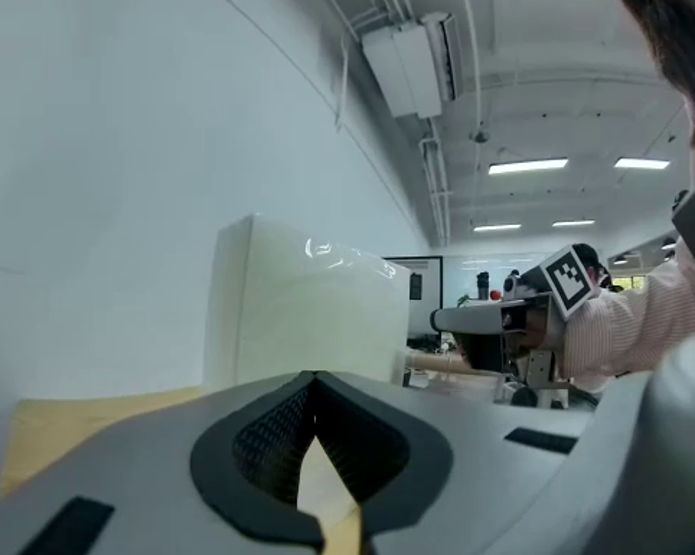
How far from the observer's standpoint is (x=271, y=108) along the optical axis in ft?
2.222

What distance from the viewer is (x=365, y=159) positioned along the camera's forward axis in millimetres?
1539

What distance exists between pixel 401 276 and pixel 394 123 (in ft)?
9.631

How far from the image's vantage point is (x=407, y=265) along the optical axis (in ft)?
3.864

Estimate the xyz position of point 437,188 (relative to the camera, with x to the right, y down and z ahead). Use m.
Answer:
(1.385, -1.329, 3.069)

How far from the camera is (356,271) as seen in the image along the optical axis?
0.633ft

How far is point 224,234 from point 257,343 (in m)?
0.084

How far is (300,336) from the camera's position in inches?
5.53

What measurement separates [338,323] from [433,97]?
223.7 cm

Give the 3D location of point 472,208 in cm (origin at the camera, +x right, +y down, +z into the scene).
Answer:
(289.1, -154.6, 460.2)

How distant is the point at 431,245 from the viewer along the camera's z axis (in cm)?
488.6

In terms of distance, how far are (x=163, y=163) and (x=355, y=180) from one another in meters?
1.170

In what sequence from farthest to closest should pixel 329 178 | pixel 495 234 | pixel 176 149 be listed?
pixel 495 234 → pixel 329 178 → pixel 176 149

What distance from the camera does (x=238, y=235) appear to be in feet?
0.401

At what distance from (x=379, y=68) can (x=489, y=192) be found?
402.5 centimetres

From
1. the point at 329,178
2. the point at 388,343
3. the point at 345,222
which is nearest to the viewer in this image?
the point at 388,343

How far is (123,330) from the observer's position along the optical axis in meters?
0.321

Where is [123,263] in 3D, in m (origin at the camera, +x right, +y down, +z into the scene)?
(-0.472, -0.025, 0.321)

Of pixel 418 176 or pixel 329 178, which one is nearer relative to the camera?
pixel 329 178

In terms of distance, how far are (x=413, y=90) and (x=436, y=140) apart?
2.435ft

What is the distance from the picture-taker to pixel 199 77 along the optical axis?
1.308 ft

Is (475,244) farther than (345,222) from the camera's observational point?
Yes

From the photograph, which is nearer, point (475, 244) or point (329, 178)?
point (329, 178)
